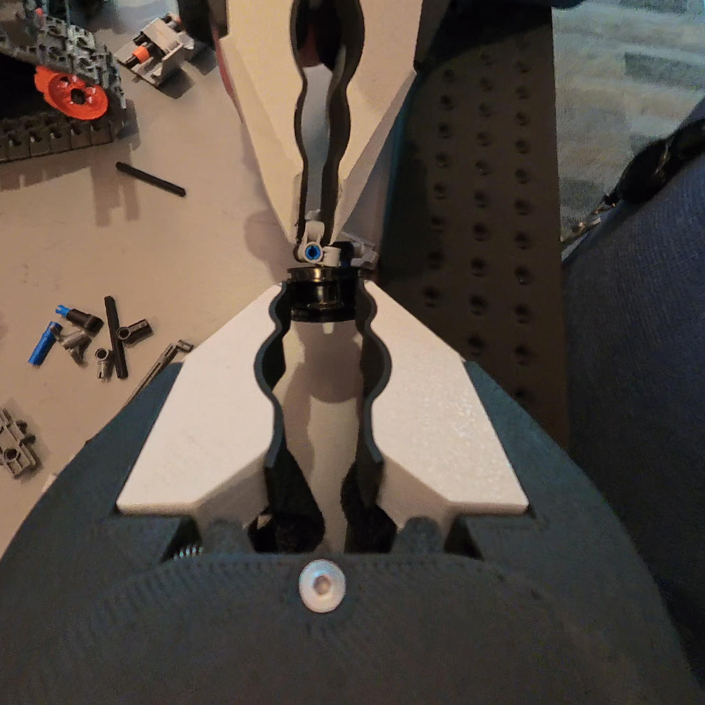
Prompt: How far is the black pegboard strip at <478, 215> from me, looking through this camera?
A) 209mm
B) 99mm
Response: A

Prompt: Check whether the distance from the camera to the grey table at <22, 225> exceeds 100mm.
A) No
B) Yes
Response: B

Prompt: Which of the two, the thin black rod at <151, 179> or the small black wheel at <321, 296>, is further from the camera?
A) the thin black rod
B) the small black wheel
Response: A

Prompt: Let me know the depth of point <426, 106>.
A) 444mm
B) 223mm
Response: B

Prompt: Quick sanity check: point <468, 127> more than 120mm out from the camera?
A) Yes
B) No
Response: A

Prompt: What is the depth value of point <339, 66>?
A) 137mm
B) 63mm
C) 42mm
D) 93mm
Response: A

